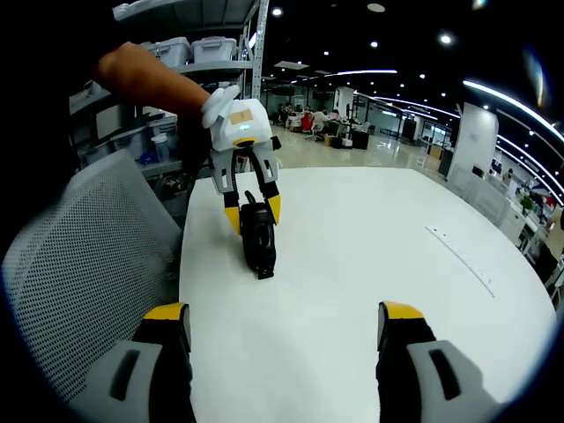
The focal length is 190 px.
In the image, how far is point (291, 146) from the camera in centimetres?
398.5

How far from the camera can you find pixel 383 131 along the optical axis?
4904mm

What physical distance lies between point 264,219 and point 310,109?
6.013 meters

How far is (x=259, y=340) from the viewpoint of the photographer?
185 mm

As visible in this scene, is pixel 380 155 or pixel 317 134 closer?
pixel 380 155

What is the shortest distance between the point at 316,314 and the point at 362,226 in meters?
0.243

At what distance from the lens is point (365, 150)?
4382 mm

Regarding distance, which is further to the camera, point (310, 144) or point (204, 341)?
point (310, 144)

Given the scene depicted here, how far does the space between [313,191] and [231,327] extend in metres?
0.414

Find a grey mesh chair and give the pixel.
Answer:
(79, 256)

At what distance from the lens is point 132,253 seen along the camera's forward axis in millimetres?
196

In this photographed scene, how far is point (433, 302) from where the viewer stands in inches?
8.48

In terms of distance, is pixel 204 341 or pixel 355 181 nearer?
pixel 204 341

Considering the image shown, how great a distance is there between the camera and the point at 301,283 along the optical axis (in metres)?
0.262

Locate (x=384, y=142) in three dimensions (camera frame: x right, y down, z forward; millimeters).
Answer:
(2987, -2277, 4656)

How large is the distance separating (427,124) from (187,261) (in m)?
6.650

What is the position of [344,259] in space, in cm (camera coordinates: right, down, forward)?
(10.3, 7.1, 30.6)

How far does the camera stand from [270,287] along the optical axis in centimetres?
25.3
